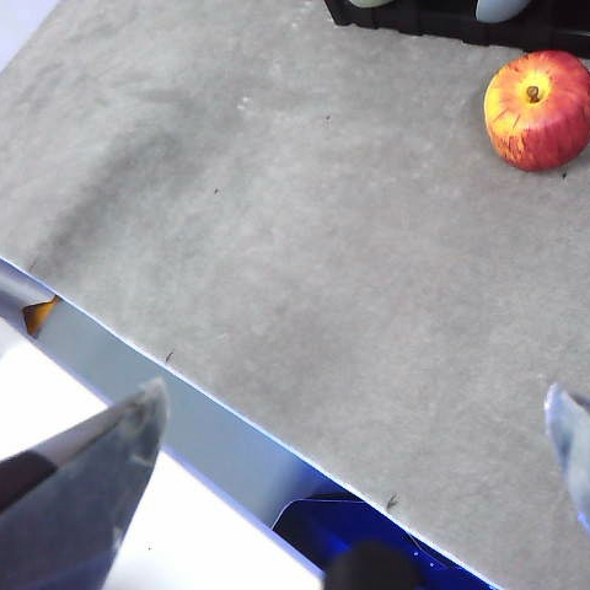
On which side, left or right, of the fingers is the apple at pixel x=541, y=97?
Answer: I'm going with right.
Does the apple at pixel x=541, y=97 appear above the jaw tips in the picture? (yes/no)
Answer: Yes.
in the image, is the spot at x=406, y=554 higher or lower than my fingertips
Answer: In the image, the spot at x=406, y=554 appears lower than the fingertips.
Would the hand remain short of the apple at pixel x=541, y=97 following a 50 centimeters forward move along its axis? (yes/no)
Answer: no
